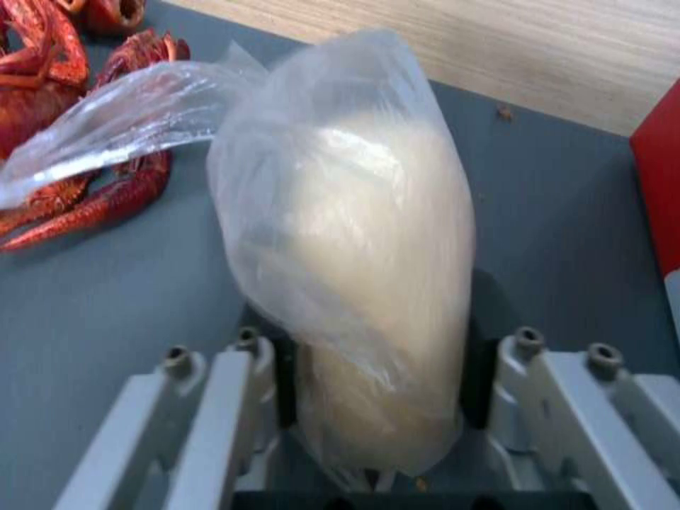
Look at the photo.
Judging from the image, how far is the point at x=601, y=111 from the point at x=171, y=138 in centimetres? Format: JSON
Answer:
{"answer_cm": 23.5}
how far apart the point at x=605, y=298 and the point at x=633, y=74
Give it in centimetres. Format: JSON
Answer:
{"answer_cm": 15.3}
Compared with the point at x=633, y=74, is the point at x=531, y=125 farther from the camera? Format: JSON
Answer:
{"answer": false}
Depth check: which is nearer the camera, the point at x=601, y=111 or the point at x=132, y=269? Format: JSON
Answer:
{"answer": "point at x=132, y=269"}
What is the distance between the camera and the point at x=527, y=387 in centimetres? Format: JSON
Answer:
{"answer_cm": 7.9}
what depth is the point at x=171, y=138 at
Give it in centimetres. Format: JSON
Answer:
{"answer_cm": 13.7}
